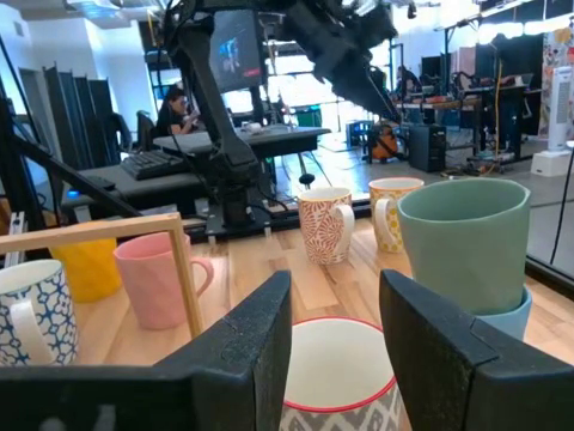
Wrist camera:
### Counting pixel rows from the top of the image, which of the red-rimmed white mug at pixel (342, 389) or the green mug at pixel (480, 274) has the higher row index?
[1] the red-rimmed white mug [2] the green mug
1

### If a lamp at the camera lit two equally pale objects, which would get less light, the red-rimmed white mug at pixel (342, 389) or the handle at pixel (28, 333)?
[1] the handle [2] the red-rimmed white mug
1

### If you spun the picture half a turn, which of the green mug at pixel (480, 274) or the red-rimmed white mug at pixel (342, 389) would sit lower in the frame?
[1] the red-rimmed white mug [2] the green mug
2

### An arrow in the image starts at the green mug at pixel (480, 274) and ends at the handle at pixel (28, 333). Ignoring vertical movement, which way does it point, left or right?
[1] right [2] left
2

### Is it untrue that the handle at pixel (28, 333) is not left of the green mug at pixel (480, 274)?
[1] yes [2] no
1

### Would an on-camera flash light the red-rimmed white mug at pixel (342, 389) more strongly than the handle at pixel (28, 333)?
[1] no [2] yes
2

